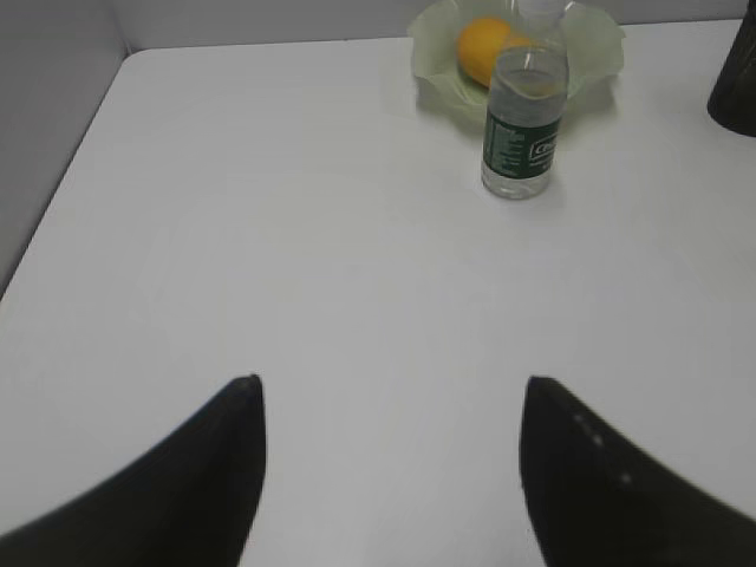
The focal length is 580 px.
> Is the bottle near (532,73) located at the right of the gripper, in this picture? (yes/no)
Yes
> up/down in my cam frame to face the bottle near (532,73)
Up
> find the forward offset of the bottle near (532,73) from the fingertips along the gripper's axis
Answer in cm. No need to be exact.
34 cm
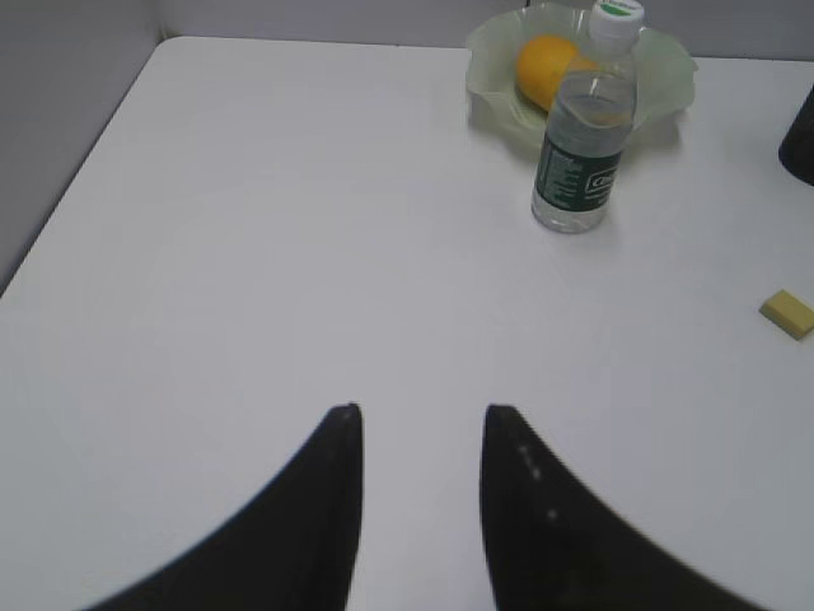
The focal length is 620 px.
> Is the bottle cap near (617,19) located at the right of the gripper, in this picture? (yes/no)
Yes
> up/down in my cam frame to face the bottle cap near (617,19)
Up
> find the forward offset of the yellow eraser near (781,308) from the fingertips along the gripper's axis
Answer in cm. No need to be exact.
30 cm
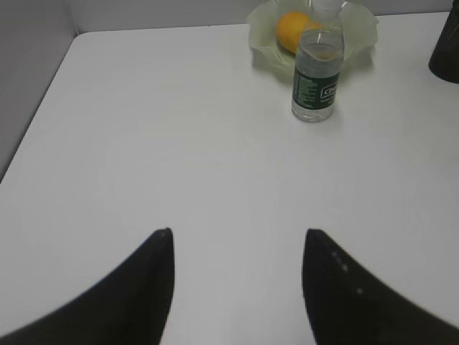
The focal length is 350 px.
> Is the bottle near (320,47) located at the right of the gripper, in this picture? (yes/no)
Yes
> up/down in my cam frame to face the bottle near (320,47)
Up
> find the forward offset of the bottle near (320,47) from the fingertips along the gripper's axis
Answer in cm. No need to be exact.
34 cm
